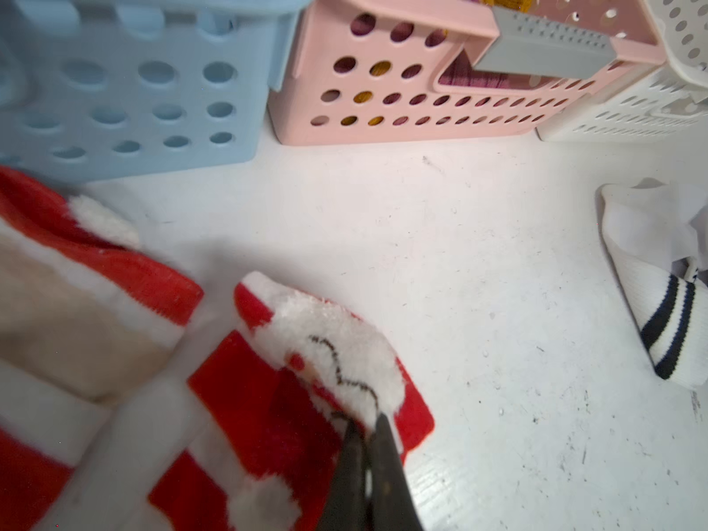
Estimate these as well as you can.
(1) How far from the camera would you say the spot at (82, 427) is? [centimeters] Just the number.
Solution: 9.3
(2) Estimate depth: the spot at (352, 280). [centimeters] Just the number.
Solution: 14.6
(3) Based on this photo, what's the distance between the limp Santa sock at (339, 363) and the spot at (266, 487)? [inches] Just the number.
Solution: 2.0
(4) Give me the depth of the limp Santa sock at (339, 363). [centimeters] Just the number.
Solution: 8.9
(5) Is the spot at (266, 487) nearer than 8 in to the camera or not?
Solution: yes
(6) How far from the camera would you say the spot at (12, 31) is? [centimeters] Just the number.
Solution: 5.5
